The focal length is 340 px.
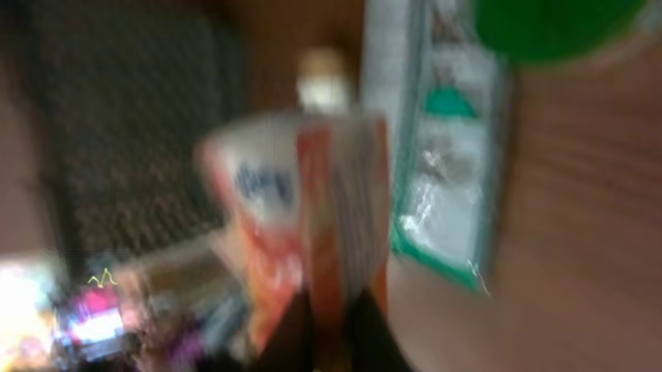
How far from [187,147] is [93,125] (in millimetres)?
117

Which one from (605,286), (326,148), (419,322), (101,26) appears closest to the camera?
(326,148)

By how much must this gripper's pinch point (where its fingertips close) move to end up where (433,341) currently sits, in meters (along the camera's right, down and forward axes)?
(0.097, 0.109, 0.210)

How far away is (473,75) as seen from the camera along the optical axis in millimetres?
225

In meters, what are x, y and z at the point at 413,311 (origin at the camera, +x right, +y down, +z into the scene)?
(0.082, 0.122, 0.321)

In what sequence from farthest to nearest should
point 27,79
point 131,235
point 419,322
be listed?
1. point 131,235
2. point 27,79
3. point 419,322

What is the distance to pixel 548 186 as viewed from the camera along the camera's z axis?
21.4 cm

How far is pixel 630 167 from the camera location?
7.11 inches

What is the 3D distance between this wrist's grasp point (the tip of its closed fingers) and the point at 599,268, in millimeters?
191

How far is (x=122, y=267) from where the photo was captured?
1.455 ft

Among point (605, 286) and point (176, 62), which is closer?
point (605, 286)

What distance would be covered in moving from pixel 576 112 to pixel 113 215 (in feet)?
1.62

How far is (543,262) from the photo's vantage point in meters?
0.22

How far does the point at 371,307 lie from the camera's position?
0.08 meters

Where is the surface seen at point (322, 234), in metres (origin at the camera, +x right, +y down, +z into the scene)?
(-0.001, 0.011, 0.072)

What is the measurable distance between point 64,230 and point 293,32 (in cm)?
37.0

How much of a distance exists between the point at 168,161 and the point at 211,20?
0.717 ft

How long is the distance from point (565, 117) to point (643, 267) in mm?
93

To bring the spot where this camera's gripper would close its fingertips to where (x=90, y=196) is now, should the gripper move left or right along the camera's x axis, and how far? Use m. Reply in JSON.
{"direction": "left", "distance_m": 0.294}

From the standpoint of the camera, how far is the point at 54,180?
0.39m

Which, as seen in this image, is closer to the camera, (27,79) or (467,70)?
(467,70)

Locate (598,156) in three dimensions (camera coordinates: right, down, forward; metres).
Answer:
(0.156, -0.016, 0.191)

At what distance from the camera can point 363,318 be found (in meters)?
0.07

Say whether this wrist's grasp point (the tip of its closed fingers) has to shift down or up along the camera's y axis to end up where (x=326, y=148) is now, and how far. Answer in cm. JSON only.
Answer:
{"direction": "up", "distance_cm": 4.2}

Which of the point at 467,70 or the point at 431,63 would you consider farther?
the point at 431,63

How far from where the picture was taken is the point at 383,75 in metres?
0.30

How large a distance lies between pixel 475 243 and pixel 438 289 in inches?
2.80
